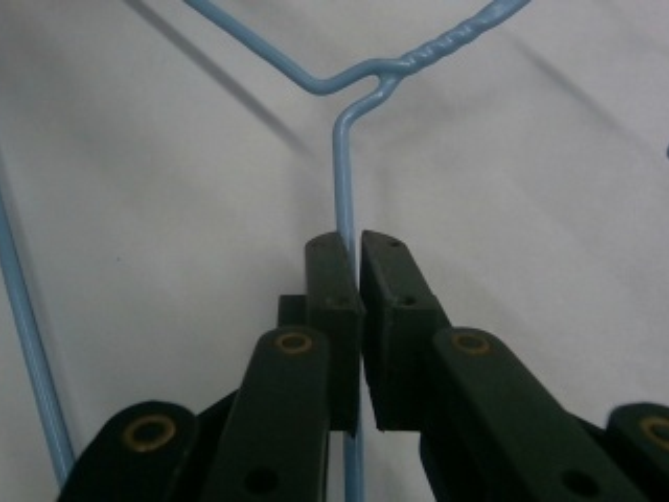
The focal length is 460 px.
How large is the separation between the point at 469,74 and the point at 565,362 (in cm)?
9.4

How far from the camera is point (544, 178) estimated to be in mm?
143

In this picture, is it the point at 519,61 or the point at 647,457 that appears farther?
the point at 519,61

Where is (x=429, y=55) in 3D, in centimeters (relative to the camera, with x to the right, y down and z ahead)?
(3.1, -6.4, 15.1)

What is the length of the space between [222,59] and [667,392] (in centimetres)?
16.4

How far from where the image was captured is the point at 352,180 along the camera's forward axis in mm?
139

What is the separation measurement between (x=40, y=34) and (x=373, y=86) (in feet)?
0.37

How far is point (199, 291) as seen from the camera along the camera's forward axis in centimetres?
12.6

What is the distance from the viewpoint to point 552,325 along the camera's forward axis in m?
0.13

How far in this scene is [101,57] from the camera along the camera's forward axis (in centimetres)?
14.6

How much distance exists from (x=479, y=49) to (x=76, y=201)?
13.9 centimetres

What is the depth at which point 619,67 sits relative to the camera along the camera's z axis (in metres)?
0.16

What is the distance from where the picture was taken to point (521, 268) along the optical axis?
0.439ft

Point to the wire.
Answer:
[341, 157]

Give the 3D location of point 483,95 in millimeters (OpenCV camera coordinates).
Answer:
(48, -51, 150)

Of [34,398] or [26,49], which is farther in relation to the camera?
[26,49]

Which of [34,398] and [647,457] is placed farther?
[34,398]

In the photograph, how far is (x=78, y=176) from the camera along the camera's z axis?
13.4 centimetres
